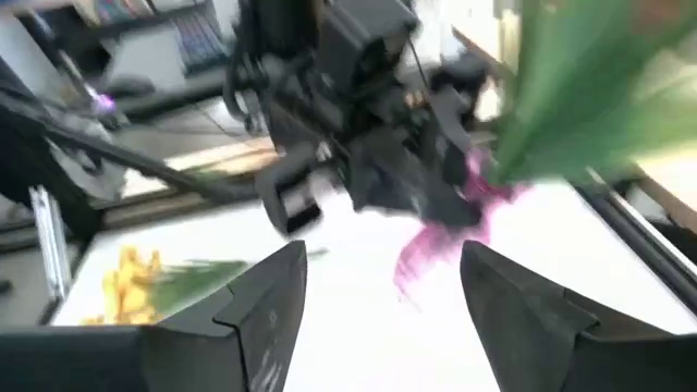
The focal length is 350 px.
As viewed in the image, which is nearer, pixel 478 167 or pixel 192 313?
pixel 192 313

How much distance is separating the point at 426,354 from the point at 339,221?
0.213m

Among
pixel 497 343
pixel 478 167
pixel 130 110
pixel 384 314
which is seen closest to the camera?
pixel 497 343

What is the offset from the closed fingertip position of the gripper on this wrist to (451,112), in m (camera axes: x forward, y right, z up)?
(0.094, 0.047, 0.068)

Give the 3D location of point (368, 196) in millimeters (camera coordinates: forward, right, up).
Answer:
(227, 11, 1)

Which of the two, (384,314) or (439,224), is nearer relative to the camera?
(439,224)

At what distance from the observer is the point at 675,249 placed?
15.09 inches

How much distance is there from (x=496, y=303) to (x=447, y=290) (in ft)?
1.089

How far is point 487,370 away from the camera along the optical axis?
332 mm

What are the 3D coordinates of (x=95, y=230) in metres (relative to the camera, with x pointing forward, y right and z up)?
(0.549, -0.402, -0.050)

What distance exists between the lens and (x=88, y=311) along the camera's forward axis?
1.479 ft

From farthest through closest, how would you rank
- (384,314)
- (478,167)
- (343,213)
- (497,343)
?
(343,213)
(384,314)
(478,167)
(497,343)

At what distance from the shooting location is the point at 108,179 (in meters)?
0.589

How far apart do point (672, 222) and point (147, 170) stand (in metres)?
0.662

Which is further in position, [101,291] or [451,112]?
[101,291]

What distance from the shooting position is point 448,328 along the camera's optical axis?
1.205 feet

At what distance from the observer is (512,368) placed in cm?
7.8

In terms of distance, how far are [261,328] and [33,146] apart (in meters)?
0.564

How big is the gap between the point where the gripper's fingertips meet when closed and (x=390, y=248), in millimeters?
346

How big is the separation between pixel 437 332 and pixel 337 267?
0.469 feet

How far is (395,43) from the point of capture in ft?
0.633

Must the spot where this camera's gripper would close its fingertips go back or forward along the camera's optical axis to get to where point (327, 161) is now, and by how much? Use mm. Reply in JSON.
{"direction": "forward", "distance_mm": 111}

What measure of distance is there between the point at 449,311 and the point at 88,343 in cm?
38.5

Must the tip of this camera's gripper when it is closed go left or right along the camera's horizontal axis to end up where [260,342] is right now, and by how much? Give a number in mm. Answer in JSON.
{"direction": "left", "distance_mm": 28}

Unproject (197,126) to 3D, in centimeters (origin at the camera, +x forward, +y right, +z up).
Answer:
(73.4, -32.0, 14.9)

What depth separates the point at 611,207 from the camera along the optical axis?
0.435 metres

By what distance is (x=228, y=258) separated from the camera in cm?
48.2
